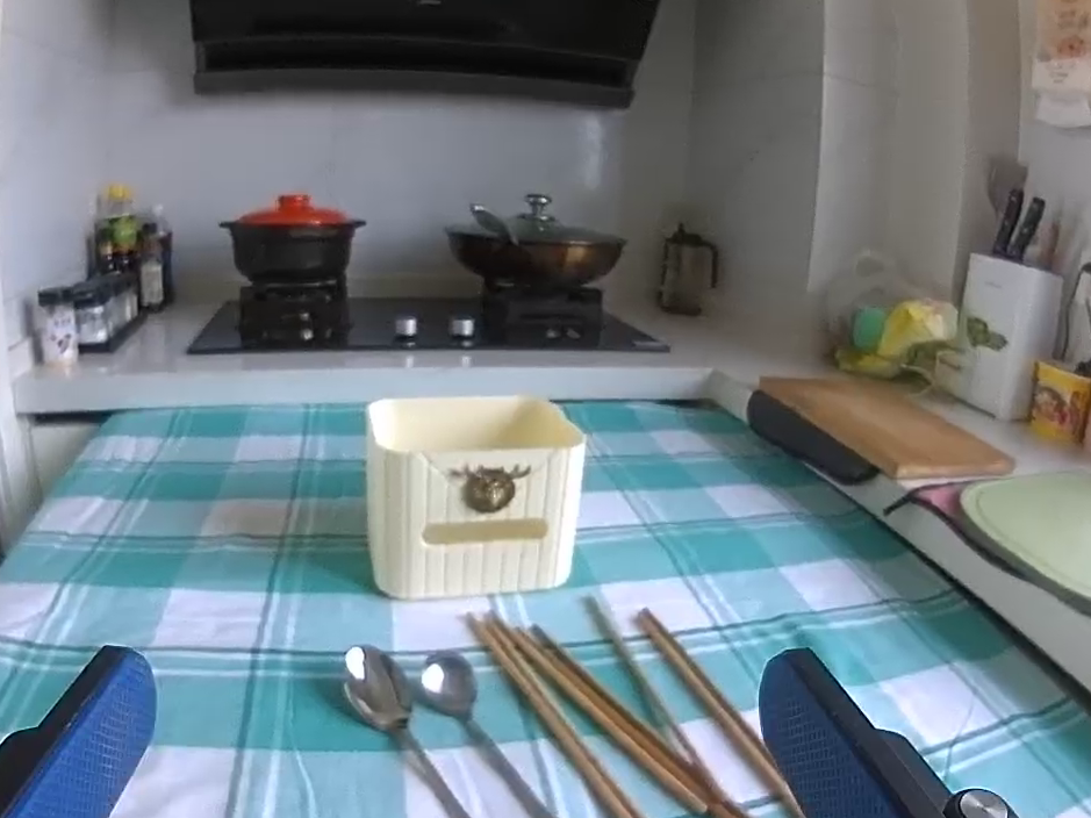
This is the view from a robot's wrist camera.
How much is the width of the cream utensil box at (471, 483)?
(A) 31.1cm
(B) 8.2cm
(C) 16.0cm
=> (C) 16.0cm
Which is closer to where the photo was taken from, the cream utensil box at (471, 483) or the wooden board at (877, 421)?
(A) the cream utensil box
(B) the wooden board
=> (A) the cream utensil box
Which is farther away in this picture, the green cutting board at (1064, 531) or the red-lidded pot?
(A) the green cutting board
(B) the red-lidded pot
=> (B) the red-lidded pot
